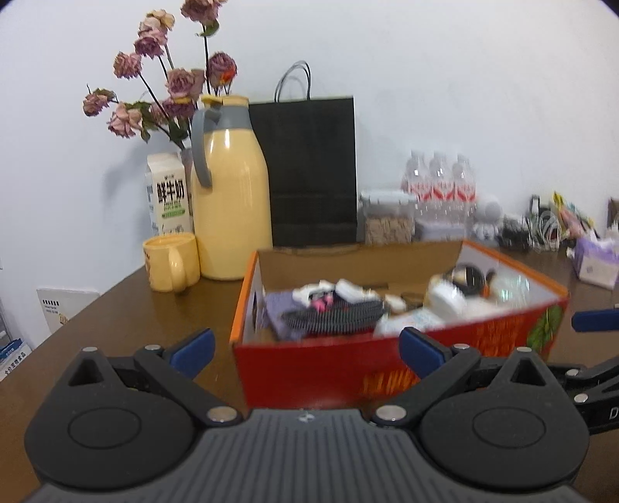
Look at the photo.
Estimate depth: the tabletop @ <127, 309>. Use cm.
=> I'd say 37.4cm.
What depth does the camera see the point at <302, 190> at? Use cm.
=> It's about 58.2cm away.
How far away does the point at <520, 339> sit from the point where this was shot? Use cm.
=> Around 20.8cm.
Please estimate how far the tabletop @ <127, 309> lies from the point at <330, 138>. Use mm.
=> It's about 481mm.
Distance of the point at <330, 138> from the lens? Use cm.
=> Its depth is about 54.4cm.
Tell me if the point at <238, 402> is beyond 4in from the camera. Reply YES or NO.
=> YES
